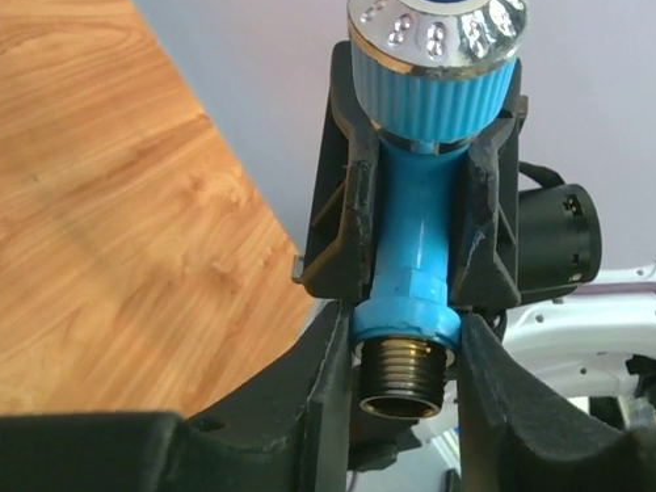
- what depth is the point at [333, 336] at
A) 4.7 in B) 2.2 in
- A
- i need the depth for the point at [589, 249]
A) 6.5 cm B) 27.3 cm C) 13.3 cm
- B
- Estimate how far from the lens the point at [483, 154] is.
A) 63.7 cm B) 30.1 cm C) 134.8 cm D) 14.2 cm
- D
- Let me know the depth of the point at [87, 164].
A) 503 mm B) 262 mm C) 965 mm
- A
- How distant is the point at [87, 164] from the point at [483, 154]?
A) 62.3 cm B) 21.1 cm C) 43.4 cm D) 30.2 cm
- C
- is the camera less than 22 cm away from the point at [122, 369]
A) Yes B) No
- B
